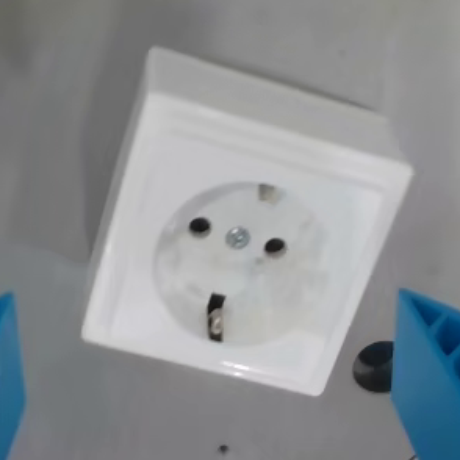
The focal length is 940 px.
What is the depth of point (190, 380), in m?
0.284
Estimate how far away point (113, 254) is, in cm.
21.2
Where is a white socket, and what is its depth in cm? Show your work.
Pixel: (255, 194)
Opposite edges: (207, 370), (287, 88)
Size in the image = √((287 - 207)² + (370 - 88)²) = 293 px
Physical size ≈ 7.3 cm
Distance from the camera = focal length × physical size / size in the image = 940 × 7.3 / 293 = 23.4 cm
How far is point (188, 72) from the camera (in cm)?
22.5
